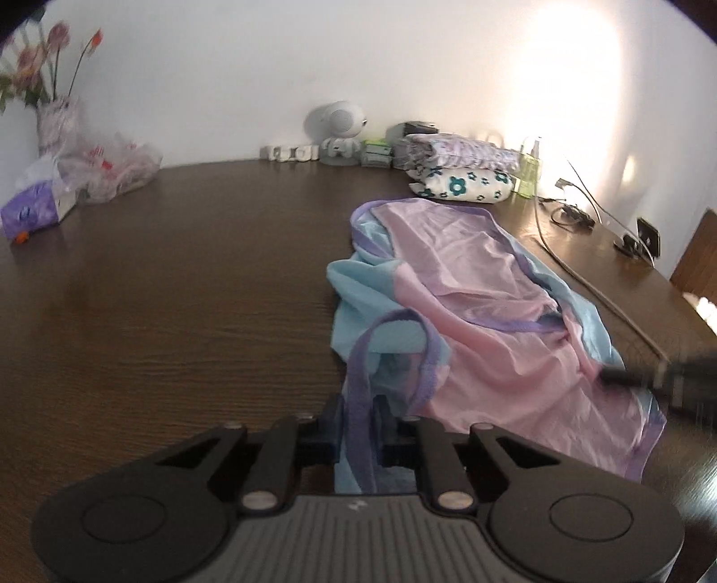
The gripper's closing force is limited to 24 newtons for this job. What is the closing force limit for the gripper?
24 newtons
The pink-and-blue garment at x=484, y=314 closer than the spot at pixel x=123, y=222?
Yes
Where along the depth axis is the dark wooden worktop at x=179, y=278, counting from the camera (millimetres)?
Judging by eye, the dark wooden worktop at x=179, y=278 is 260 mm from the camera.
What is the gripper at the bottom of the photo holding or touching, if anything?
A purple strip of the cloth item
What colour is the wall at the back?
White
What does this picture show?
A black gripper is at a dark wooden table with a pink, blue and purple cloth item on it, and folded patterned fabric, flowers and cables lie further back.
How far is the folded floral clothes at x=462, y=182 from me, looking through this camera (millimetres)?
The folded floral clothes at x=462, y=182 appear at a camera distance of 455 mm.
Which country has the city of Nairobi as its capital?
Nairobi is the capital of Kenya.
